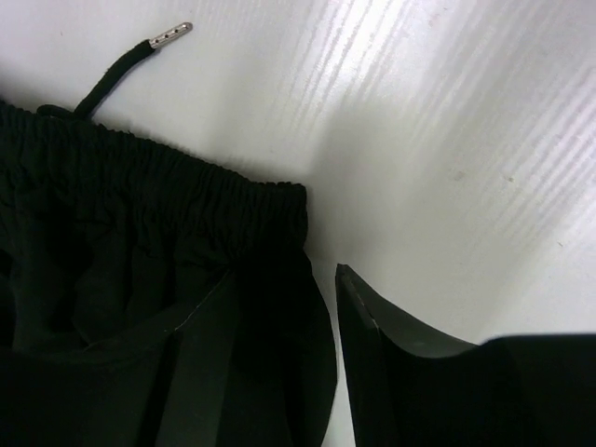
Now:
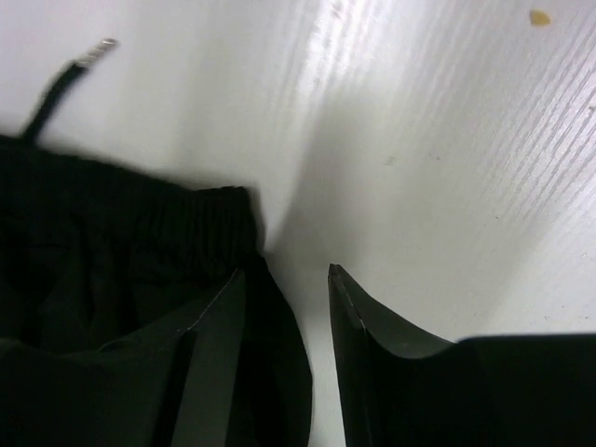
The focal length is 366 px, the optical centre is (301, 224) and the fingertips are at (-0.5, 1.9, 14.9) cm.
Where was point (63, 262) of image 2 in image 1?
[105, 238]
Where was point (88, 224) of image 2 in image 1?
[137, 204]
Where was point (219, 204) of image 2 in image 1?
[276, 197]
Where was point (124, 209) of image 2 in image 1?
[175, 193]
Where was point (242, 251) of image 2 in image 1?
[295, 244]
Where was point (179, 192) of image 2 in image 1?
[237, 180]
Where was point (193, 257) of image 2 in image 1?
[244, 245]
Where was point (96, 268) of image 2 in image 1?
[139, 248]
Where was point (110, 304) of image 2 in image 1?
[149, 285]
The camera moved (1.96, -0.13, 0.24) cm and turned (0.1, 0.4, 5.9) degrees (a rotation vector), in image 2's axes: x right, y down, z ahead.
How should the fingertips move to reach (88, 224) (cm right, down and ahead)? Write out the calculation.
Match in image 1: (137, 204)
Lens distortion: small
Without the rotation = (137, 204) rotated by (-0.1, -0.4, -5.9) degrees = (133, 222)
Parallax in x = 133 - 88 = 45 px
Pixels from centre = 133 - 301 = -168 px
Depth = (focal length × move right - pixels from centre × move ahead) / parallax = (366 × 1.96 - (-168) × 0.24) / 45 = (717.36 - (-40.32)) / 45 = 757.68 / 45 = 16.8 cm
Right of the camera = (x - centre x) × depth / focal length = (88 - 301) × 16.8 / 366 = -9.8 cm
Down from the camera = (y - centre y) × depth / focal length = (224 - 224) × 16.8 / 366 = 0.0 cm
Offset = (right, down, depth) - fingertips = (-9.8, 0.0, 16.8) - (-0.5, 1.9, 14.9) = (-9.3, -1.9, 1.9) cm
Between the fingers? no
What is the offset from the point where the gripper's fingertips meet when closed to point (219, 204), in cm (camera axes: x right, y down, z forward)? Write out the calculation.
Match in image 1: (276, 197)
Lens distortion: small
Without the rotation = (276, 197) rotated by (-0.1, -0.4, -5.9) degrees = (271, 200)
Parallax in x = 271 - 219 = 52 px
Pixels from centre = 271 - 301 = -30 px
Depth = (focal length × move right - pixels from centre × move ahead) / parallax = (366 × 1.96 - (-30) × 0.24) / 52 = (717.36 - (-7.2)) / 52 = 724.56 / 52 = 13.9 cm
Right of the camera = (x - centre x) × depth / focal length = (219 - 301) × 13.9 / 366 = -3.1 cm
Down from the camera = (y - centre y) × depth / focal length = (204 - 224) × 13.9 / 366 = -0.8 cm
Offset = (right, down, depth) - fingertips = (-3.1, -0.8, 13.9) - (-0.5, 1.9, 14.9) = (-2.6, -2.7, -1.0) cm
Between the fingers? no
